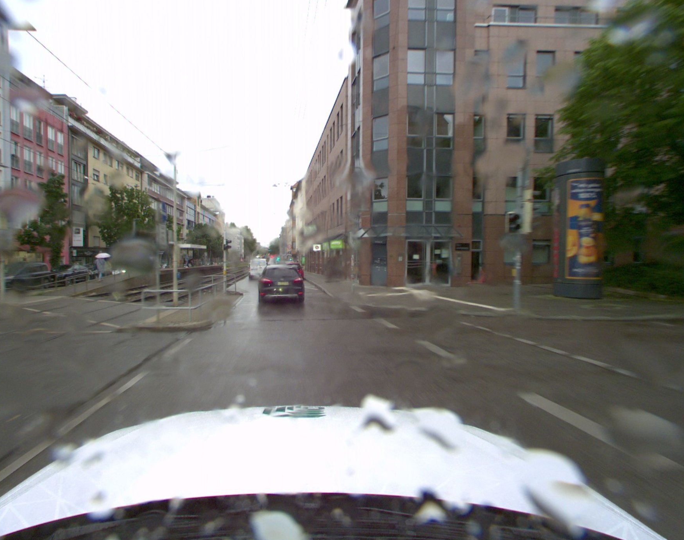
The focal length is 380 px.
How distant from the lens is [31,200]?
3031 cm

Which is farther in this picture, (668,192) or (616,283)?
(616,283)

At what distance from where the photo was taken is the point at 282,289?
1363 centimetres

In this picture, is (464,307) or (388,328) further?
(464,307)

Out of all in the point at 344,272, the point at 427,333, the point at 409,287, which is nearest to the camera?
the point at 427,333

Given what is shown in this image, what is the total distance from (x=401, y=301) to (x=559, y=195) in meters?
6.82

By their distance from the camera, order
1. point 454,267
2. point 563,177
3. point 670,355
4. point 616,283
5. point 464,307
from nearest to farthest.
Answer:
point 670,355 → point 464,307 → point 563,177 → point 616,283 → point 454,267

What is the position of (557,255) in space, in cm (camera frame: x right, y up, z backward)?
(764, 55, -1499)

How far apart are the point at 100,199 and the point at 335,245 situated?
31.6 m

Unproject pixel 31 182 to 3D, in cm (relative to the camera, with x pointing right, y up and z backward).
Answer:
(-2796, 781, -3021)

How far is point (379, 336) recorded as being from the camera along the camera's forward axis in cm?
801

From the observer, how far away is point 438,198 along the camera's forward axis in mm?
20826

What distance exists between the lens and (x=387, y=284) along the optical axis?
820 inches

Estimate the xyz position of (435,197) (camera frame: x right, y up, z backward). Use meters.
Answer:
(4.68, 3.71, -20.40)

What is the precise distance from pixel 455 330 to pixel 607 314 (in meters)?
4.55

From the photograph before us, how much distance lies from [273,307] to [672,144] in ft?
48.6

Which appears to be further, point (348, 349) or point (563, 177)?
point (563, 177)

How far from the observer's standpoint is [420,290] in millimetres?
17930

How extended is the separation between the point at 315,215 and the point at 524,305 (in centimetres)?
3458

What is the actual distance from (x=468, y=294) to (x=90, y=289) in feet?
61.3

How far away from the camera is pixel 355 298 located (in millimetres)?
15523

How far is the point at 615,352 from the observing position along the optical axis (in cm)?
662

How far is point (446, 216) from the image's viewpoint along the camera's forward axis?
2105 cm
